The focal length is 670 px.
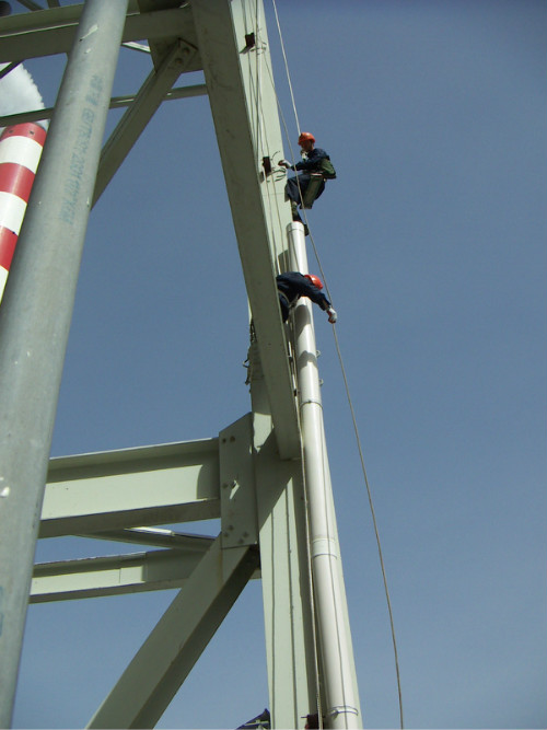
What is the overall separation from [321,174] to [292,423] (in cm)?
500

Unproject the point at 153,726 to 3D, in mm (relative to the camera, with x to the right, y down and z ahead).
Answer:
(-720, 2170, 4027)

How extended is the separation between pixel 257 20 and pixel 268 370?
4.52 m

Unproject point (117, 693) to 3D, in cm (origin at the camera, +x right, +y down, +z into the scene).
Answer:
(-93, 195, 399)

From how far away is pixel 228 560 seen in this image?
4414 mm

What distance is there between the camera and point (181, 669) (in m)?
4.15

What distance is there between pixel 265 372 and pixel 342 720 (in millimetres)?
2044

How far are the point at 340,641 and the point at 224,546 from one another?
104 cm

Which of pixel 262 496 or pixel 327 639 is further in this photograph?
pixel 262 496

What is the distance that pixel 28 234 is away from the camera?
162cm

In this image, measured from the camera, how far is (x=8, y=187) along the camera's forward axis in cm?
833

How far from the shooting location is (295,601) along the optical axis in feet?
13.8

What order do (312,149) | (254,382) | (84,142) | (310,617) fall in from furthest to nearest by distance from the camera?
(312,149)
(254,382)
(310,617)
(84,142)

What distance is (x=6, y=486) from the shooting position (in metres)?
1.31

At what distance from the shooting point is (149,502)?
189 inches

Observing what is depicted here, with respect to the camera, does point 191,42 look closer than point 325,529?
Yes

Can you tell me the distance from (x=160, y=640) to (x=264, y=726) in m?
1.36

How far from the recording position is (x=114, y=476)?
5.02 metres

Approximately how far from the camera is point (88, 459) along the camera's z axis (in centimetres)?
504

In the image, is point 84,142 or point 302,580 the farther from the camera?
point 302,580

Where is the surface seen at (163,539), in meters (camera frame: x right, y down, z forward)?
(-1.00, 1.58, 6.11)

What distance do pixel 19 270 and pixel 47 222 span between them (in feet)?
0.53

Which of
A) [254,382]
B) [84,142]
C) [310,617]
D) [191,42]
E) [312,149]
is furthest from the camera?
[312,149]
